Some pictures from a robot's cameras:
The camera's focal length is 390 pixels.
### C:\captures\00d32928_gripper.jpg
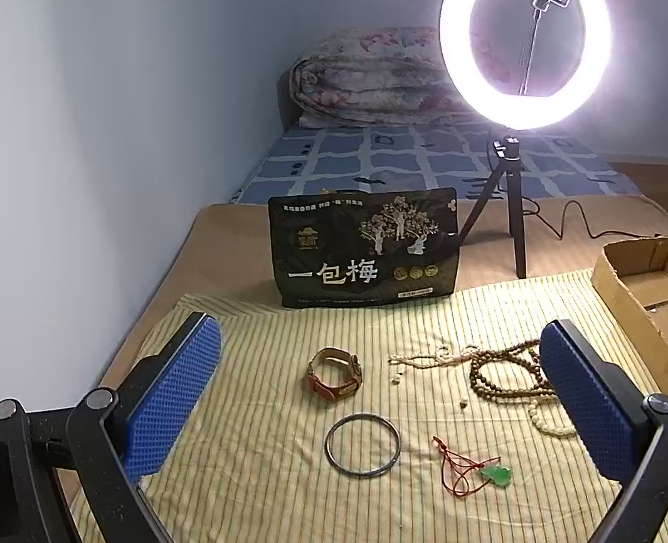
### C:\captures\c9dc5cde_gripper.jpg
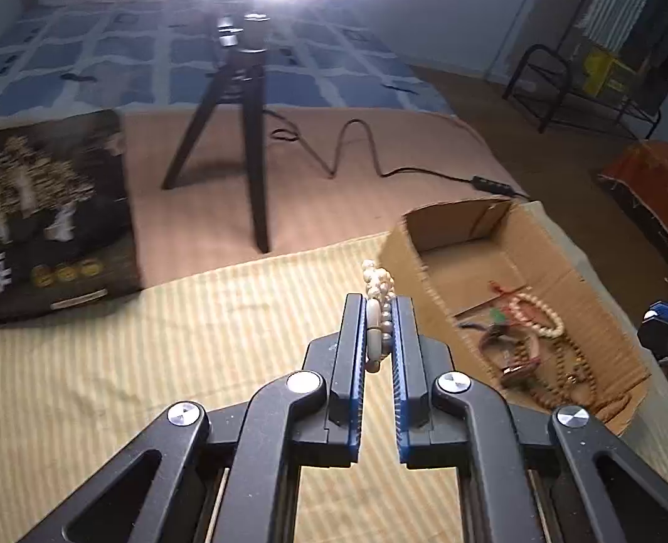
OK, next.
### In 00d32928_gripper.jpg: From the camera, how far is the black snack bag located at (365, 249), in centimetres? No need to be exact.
48 centimeters

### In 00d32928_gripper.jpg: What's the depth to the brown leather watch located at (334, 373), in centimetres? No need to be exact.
43 centimeters

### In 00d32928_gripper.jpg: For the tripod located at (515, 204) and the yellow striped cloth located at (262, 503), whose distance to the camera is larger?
The tripod

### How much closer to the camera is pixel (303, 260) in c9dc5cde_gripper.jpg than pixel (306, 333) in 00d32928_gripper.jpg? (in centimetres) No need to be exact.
13 centimeters

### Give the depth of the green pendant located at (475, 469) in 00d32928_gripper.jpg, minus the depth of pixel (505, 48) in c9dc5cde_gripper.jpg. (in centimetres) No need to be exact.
-144 centimeters

